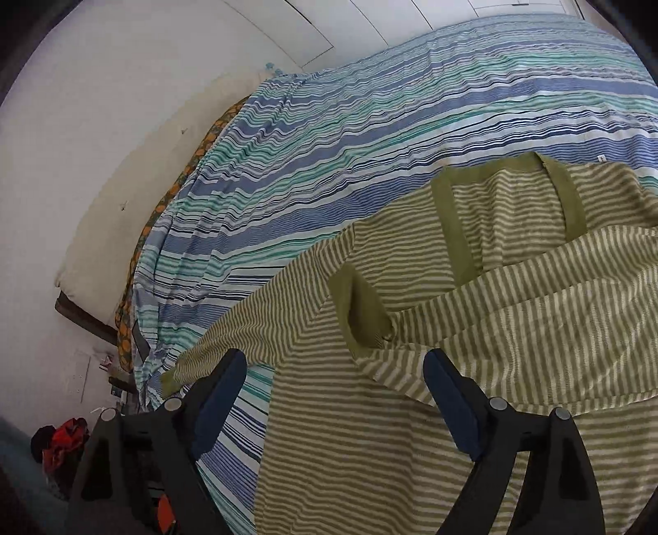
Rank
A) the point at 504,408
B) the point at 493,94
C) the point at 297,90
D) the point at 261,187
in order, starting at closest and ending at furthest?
the point at 504,408
the point at 493,94
the point at 261,187
the point at 297,90

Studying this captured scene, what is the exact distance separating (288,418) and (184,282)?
1.739 ft

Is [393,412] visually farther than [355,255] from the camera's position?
No

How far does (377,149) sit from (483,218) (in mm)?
254

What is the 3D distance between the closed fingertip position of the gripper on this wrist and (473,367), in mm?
98

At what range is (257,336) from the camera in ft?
1.05

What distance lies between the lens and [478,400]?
0.228ft

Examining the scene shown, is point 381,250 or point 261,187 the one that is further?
point 261,187

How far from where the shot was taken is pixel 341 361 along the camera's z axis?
0.22 metres

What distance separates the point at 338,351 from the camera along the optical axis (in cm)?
23.0

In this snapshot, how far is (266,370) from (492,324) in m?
0.25

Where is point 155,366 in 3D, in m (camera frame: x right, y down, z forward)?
(-0.463, 0.220, 0.522)

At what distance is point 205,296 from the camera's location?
0.51 m

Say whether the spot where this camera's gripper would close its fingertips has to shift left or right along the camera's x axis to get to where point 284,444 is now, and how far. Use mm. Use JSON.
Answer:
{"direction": "left", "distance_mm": 47}

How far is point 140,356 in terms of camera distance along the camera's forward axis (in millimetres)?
596

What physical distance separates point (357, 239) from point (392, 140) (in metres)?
0.21

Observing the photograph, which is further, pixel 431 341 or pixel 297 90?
pixel 297 90

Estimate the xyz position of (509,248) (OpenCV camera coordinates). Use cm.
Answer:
(14.2, -2.7, 16.6)

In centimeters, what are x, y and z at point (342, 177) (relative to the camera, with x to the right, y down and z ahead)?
(1.8, -17.5, 39.9)

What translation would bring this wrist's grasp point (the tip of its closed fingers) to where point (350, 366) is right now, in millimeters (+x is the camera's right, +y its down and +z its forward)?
(15, 36, 84)

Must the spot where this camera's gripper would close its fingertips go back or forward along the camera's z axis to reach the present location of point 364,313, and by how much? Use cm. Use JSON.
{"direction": "forward", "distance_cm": 8.7}

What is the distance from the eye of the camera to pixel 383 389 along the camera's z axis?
0.18m

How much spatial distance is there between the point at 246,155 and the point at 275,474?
87.5 cm

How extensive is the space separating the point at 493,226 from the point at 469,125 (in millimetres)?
196

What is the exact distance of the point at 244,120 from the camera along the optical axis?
31.93 inches

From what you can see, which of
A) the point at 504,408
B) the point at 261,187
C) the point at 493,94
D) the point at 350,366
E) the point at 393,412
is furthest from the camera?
the point at 261,187

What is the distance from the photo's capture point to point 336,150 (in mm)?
475
